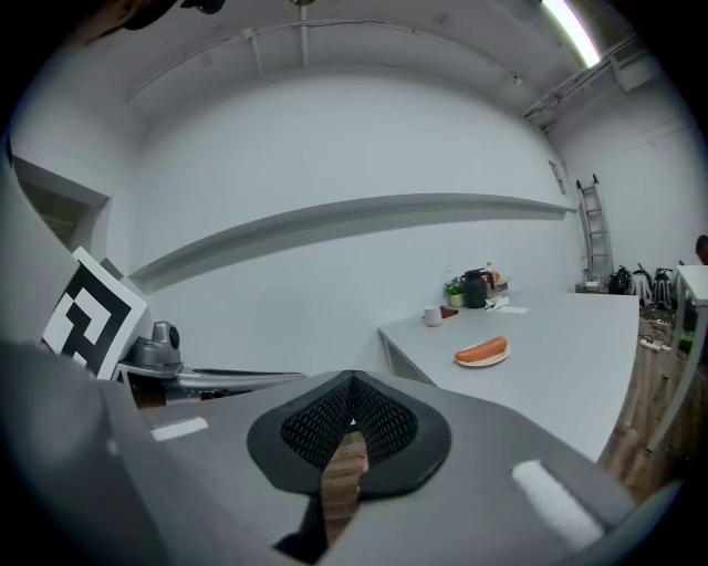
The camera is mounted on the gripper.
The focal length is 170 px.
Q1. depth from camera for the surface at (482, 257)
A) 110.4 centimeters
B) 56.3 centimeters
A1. A) 110.4 centimeters

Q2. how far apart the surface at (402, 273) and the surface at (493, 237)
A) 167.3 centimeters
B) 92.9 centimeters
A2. B) 92.9 centimeters

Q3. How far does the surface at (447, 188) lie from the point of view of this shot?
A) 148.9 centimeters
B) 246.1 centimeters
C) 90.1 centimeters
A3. C) 90.1 centimeters

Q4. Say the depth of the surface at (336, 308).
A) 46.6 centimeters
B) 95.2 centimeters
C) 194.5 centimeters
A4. B) 95.2 centimeters

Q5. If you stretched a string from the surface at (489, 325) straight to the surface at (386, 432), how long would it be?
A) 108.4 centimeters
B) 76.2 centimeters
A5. B) 76.2 centimeters

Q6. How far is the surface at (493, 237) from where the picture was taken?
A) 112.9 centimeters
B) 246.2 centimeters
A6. A) 112.9 centimeters

